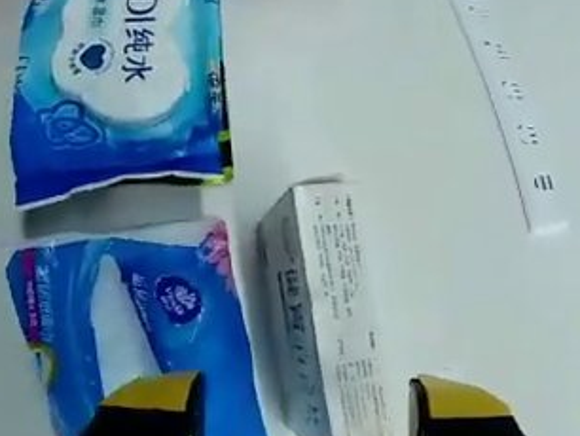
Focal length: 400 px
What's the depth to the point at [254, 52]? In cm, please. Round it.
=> 24 cm
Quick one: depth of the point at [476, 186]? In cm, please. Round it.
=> 26 cm
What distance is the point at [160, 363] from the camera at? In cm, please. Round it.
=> 13 cm
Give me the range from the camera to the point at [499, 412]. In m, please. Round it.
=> 0.08 m
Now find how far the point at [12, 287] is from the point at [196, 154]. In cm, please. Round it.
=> 10 cm
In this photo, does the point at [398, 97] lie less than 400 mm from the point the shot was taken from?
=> Yes
